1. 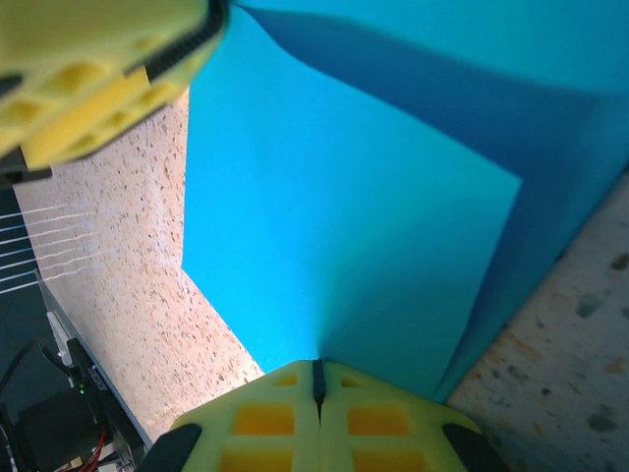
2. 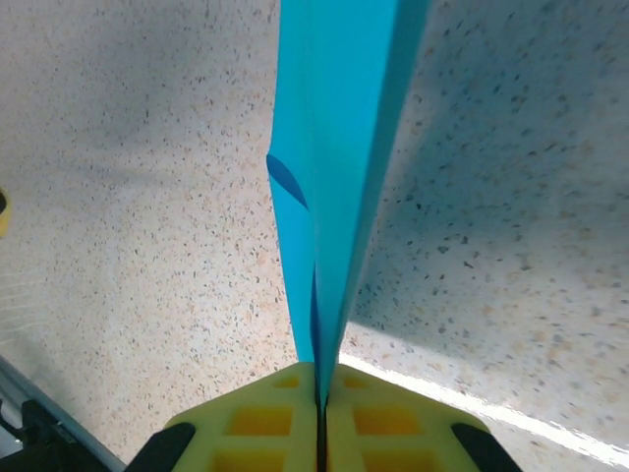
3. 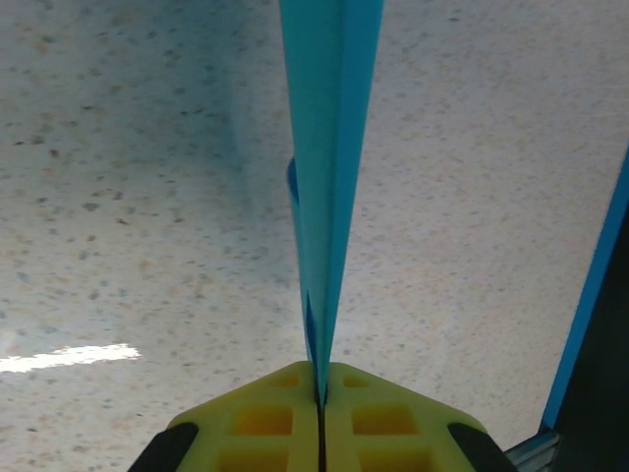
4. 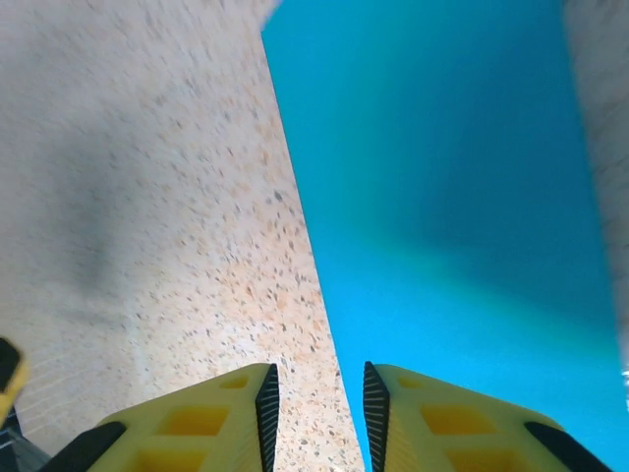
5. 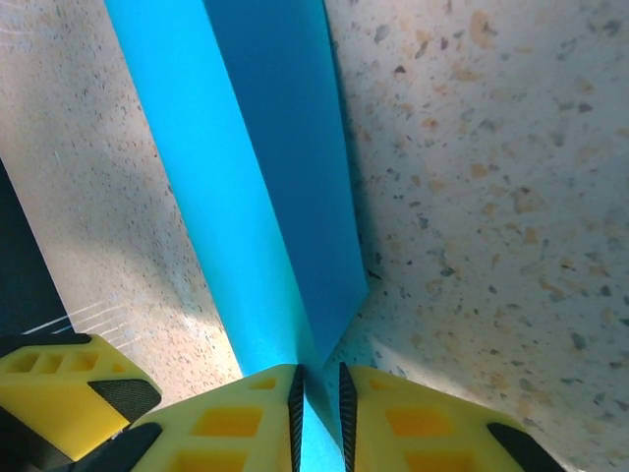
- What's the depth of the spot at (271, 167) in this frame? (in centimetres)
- 7.6 cm.
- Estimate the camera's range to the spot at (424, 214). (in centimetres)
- 8.2 cm.
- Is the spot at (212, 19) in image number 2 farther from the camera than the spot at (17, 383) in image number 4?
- Yes.
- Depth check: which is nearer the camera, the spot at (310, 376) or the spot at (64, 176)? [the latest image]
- The spot at (310, 376).
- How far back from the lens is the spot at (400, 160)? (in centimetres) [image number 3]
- 22.2 cm.
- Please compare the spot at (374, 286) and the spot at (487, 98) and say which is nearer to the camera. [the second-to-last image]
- The spot at (487, 98).
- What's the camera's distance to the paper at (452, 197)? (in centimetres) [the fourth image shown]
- 12.3 cm.
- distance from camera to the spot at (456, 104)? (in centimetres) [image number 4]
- 11.6 cm.
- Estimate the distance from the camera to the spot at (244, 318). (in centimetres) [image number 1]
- 11.7 cm.
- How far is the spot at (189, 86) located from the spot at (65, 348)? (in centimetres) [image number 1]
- 57.2 cm.
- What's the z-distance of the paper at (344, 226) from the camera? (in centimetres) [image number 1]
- 7.5 cm.
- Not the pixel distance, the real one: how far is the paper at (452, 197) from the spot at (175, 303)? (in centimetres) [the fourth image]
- 17.4 cm.
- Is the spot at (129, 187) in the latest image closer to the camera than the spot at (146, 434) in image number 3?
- No.
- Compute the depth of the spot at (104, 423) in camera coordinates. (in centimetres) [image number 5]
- 15.7 cm.
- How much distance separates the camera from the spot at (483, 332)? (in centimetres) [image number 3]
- 32.7 cm.
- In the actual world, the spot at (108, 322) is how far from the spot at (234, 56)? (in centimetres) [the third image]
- 11.8 cm.
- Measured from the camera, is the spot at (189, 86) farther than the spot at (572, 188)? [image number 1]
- Yes.
